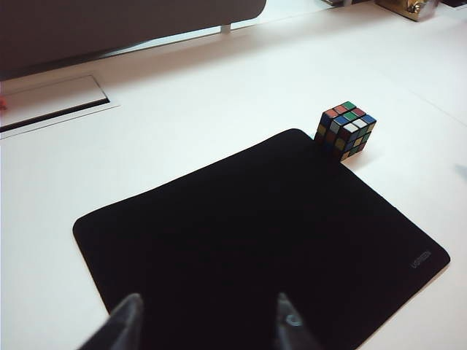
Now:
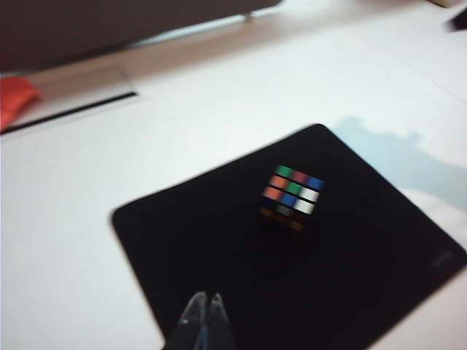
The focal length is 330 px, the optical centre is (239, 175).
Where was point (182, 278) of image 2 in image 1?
[154, 287]
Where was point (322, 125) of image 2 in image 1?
[298, 129]
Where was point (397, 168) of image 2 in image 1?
[375, 170]
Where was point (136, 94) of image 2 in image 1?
[111, 101]
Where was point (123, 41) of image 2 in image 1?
[97, 49]
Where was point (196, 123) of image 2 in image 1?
[172, 129]
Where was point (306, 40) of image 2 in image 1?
[283, 50]
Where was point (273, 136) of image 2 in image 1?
[250, 141]
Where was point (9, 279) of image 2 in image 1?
out of view
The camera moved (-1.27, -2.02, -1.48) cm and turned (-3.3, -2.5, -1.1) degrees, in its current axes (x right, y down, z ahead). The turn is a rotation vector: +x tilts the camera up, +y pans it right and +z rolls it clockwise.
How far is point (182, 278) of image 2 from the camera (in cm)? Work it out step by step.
Match in image 1: (154, 287)
Lens distortion: small
Without the rotation = (154, 287) rotated by (3.3, 2.5, 1.1) degrees = (169, 264)
Disparity in y = 264 - 278 = -14 px
Pixels from centre = 264 - 175 = 89 px
Depth = (focal length * move down - pixels from centre * move ahead) / disparity = (330 * (-2.02) - 89 * (-1.48)) / (-14) = (-666.6 - (-131.72)) / (-14) = -534.88 / (-14) = 38.2 cm
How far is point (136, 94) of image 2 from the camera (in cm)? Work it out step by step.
Match in image 1: (111, 101)
Lens distortion: small
Without the rotation = (111, 101) rotated by (3.3, 2.5, 1.1) degrees = (127, 80)
Disparity in y = 80 - 94 = -14 px
Pixels from centre = 80 - 175 = -95 px
Depth = (focal length * move down - pixels from centre * move ahead) / disparity = (330 * (-2.02) - (-95) * (-1.48)) / (-14) = (-666.6 - 140.6) / (-14) = -807.2 / (-14) = 57.7 cm
